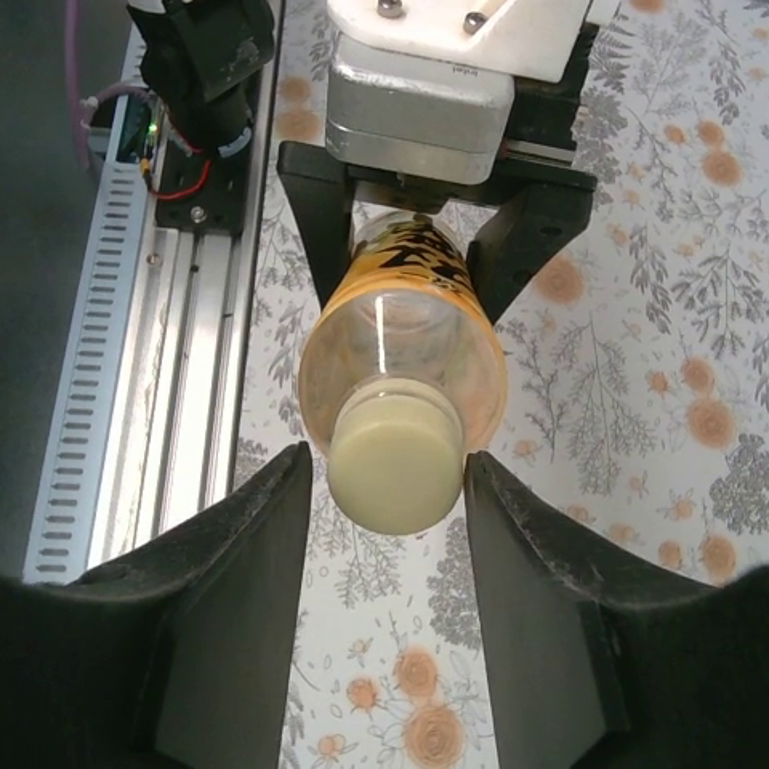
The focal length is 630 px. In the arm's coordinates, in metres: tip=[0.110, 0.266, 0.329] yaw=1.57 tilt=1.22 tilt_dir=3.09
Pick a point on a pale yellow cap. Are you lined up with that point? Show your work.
Pale yellow cap: pixel (396, 463)
Going straight down, the gripper lands at: (386, 463)
Error right in the picture ≈ 0.001 m
Error up in the picture ≈ -0.003 m
Picture right, in the arm's axes = (cos(yaw), sin(yaw)) = (cos(1.57), sin(1.57)) = (0.001, 1.000)
Picture up, in the arm's axes = (-sin(yaw), cos(yaw)) = (-1.000, 0.001)
Move = error right × picture right + error up × picture up = 0.001 × (0.001, 1.000) + (-0.003) × (-1.000, 0.001) = (0.003, 0.001) m
New position = tip + move = (0.110, 0.266) + (0.003, 0.001) = (0.113, 0.267) m
Length of the move = √(0.003² + 0.001²) = 0.003 m
Lined up (within 0.02 m)? 0.003 < 0.02, so yes
